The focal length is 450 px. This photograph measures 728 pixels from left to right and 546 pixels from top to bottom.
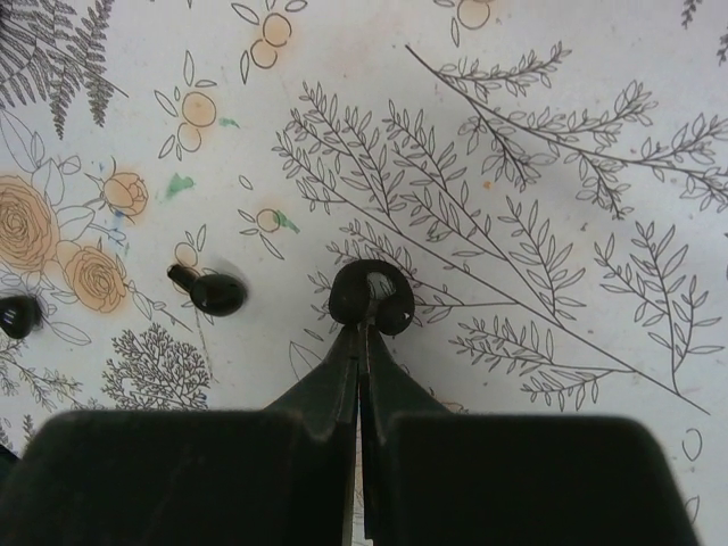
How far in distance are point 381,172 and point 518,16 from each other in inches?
2.18

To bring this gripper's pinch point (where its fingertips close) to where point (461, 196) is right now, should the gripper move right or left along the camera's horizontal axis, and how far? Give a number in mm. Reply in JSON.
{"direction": "right", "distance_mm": 30}

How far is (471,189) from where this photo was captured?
0.132 m

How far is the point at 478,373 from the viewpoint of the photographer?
146 mm

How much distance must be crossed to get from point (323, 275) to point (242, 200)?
0.124 feet

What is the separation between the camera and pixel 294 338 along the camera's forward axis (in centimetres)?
16.1

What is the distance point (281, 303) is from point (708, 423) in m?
0.139

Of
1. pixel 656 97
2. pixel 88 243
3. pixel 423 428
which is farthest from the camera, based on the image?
pixel 88 243

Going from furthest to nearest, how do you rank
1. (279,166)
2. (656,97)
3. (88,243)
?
(88,243) > (279,166) > (656,97)

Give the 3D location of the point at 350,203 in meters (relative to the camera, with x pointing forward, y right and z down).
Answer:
(0.143, -0.004, -0.024)

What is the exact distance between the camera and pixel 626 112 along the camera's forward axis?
117 mm

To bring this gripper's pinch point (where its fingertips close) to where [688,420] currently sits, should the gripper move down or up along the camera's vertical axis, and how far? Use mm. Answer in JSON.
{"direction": "down", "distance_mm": 24}

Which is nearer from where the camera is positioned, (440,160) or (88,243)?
(440,160)

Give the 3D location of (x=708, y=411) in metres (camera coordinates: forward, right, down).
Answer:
(0.131, 0.102, 0.039)

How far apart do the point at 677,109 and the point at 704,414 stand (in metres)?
0.088

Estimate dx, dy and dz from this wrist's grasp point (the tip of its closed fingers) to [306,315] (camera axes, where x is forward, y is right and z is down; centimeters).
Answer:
(0.8, -1.9, -0.6)

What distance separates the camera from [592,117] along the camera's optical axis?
0.393ft

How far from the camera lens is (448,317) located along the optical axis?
14.4 centimetres

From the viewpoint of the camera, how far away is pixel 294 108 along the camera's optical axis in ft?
0.458

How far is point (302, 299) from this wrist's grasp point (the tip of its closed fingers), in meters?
0.024

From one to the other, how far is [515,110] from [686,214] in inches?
2.13

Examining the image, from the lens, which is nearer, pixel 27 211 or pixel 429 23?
pixel 429 23

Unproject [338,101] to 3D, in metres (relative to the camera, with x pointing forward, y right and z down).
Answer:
(0.136, -0.008, -0.054)

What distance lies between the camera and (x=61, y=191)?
171mm

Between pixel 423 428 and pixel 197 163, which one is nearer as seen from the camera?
pixel 423 428

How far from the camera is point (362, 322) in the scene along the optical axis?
14.6 cm

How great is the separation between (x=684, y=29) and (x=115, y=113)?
0.570ft
